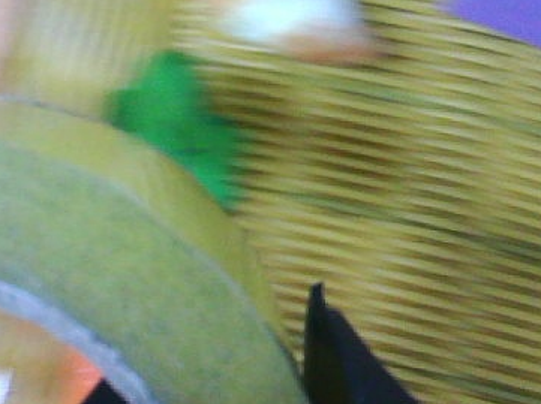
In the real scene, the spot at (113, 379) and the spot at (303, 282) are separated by 18 centimetres, point to point.
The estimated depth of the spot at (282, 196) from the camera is 27 centimetres.
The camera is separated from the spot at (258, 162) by 27 centimetres.
